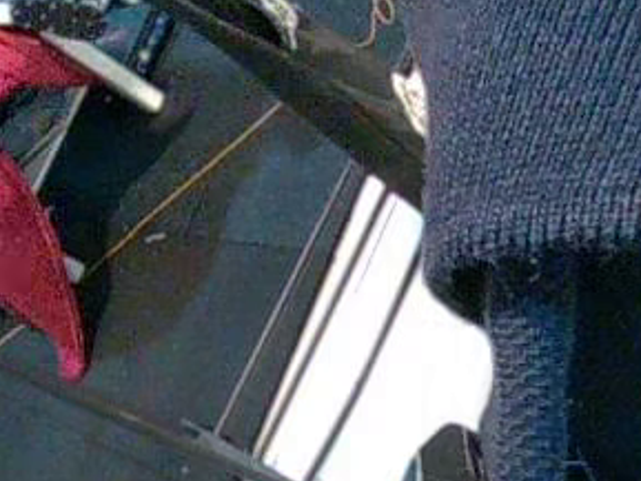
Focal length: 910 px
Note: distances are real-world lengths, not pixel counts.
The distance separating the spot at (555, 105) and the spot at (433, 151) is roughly 0.6 inches.
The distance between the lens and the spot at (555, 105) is 2.9 inches.
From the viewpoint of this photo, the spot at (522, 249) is 2.7 inches away.
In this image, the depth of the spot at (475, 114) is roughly 3.1 inches.
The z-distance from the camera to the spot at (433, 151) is 3.3 inches.
